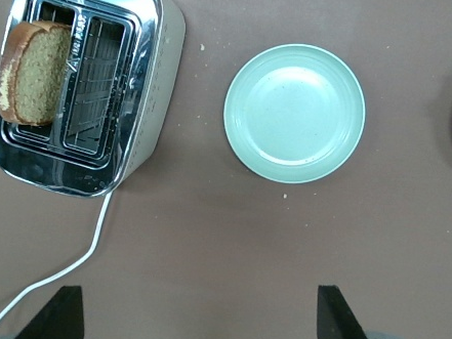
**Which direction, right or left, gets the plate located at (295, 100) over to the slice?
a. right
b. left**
b

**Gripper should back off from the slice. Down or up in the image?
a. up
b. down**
b

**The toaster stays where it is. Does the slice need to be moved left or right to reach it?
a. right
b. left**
a

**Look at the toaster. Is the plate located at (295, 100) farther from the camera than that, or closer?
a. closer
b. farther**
b

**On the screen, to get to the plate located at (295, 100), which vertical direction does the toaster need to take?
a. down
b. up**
a

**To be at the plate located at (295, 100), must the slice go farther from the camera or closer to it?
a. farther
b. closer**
a

